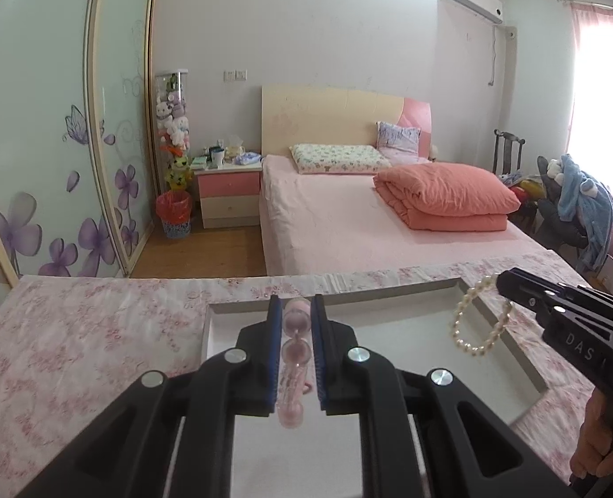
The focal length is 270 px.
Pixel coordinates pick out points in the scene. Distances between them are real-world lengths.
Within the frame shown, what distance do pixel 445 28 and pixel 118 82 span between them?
2.733 meters

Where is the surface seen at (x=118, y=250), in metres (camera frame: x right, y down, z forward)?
(-1.085, 0.019, 1.307)

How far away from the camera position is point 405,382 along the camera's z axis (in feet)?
0.226

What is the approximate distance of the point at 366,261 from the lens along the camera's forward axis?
95.7 centimetres

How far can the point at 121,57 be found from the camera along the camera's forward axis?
103.7 centimetres

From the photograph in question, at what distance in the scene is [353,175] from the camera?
5.652ft

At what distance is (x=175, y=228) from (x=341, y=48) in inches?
73.83

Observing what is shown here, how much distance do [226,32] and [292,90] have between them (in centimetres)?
71.1

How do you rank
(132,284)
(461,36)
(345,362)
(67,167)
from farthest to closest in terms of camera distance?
1. (461,36)
2. (67,167)
3. (132,284)
4. (345,362)

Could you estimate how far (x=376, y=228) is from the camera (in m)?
1.171

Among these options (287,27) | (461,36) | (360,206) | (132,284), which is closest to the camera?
(132,284)

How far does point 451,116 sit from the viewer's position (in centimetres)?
217.0

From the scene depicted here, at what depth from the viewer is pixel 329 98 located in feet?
6.105

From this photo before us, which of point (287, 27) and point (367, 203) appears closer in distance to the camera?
point (367, 203)

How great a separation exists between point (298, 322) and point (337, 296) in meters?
0.183

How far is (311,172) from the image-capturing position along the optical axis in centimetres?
168.8

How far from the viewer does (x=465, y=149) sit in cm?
238.7

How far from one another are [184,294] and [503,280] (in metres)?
0.345

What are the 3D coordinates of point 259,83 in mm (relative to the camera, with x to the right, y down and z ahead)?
(-349, -1241, 1757)

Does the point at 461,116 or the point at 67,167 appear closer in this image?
the point at 67,167

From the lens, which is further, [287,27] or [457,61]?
[457,61]

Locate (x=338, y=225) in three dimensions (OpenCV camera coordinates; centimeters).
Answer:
(13.6, -9.8, 115.8)

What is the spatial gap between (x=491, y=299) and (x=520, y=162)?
2.667 meters
